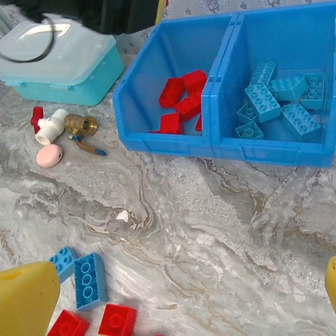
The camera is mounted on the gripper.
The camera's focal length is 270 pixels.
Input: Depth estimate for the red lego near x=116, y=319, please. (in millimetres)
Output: Looks like 309 millimetres.
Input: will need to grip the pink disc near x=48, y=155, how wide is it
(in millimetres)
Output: I'd say 49 millimetres.
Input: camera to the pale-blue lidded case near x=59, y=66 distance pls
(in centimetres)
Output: The depth is 51.7 centimetres.
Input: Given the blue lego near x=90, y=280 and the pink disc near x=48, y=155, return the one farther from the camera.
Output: It's the pink disc.
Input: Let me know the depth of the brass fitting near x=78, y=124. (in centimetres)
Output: About 51.9 centimetres from the camera.
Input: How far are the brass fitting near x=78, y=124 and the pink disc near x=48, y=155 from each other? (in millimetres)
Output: About 79 millimetres, straight-line.
